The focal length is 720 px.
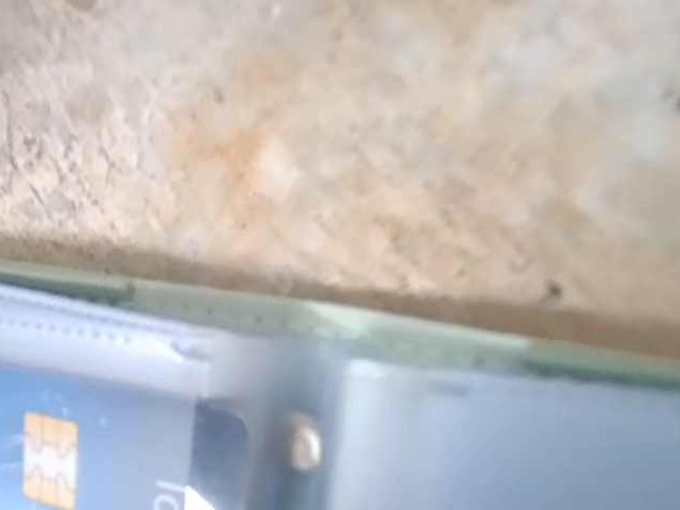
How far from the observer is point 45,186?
0.094 meters

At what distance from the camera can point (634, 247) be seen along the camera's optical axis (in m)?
0.080

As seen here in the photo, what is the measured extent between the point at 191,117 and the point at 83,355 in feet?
0.098

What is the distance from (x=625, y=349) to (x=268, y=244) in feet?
0.123

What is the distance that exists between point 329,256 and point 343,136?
0.040ft

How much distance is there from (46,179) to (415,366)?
54mm

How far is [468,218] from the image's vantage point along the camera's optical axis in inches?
3.28

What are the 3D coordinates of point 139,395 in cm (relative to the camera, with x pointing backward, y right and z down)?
(-8.0, -2.3, 1.5)

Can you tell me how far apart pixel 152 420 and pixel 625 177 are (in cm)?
5.2

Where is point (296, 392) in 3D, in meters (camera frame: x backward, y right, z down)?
(-0.081, -0.005, 0.015)

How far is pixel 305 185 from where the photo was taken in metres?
0.087

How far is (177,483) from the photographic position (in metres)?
0.079

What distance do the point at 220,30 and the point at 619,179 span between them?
0.145ft

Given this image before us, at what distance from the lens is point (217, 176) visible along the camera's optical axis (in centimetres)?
8.9

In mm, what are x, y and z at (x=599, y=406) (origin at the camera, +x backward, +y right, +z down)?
(-77, 24, 14)

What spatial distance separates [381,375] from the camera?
80 millimetres

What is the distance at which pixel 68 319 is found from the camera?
8.3 cm

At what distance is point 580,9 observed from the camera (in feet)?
0.268
